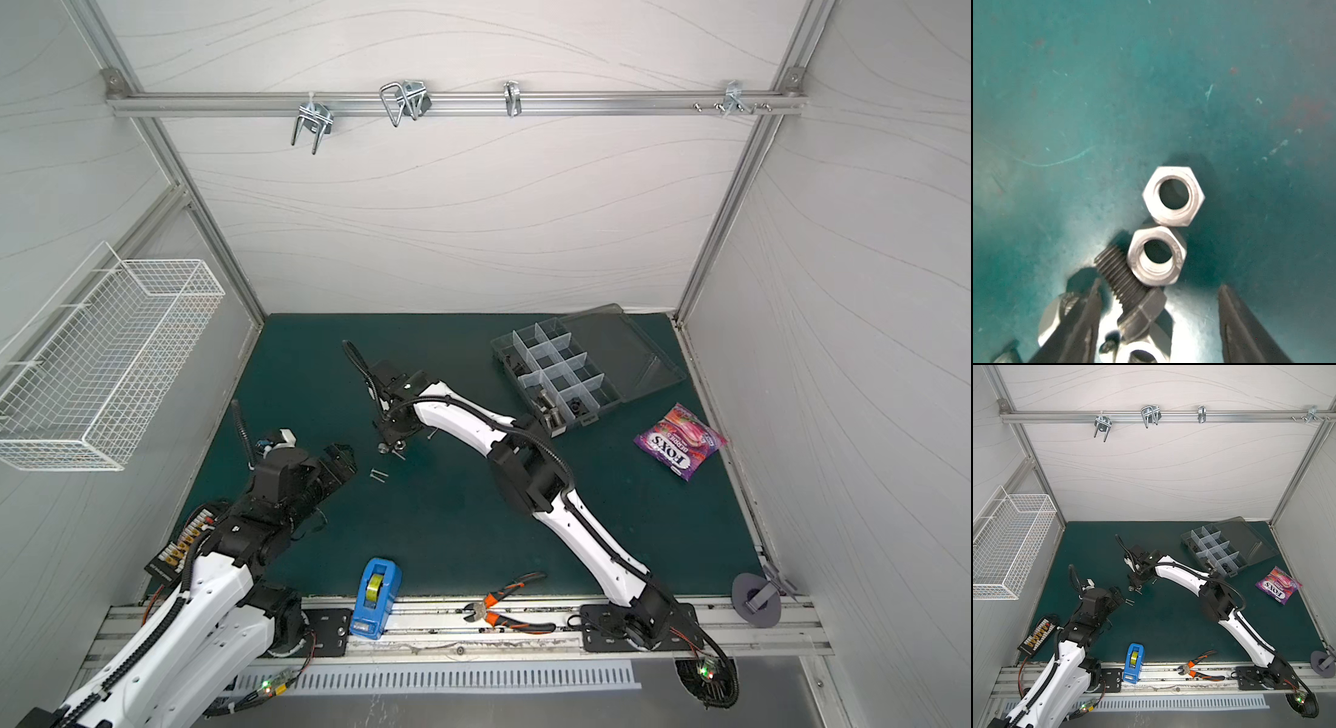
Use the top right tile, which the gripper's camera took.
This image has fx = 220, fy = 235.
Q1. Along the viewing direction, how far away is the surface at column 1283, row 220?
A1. 10 cm

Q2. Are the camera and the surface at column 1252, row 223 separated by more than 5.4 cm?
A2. yes

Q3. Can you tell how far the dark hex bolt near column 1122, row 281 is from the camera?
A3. 10 cm

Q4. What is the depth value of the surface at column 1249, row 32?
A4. 10 cm

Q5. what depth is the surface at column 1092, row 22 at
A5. 11 cm

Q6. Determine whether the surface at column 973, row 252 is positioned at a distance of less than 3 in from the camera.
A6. no

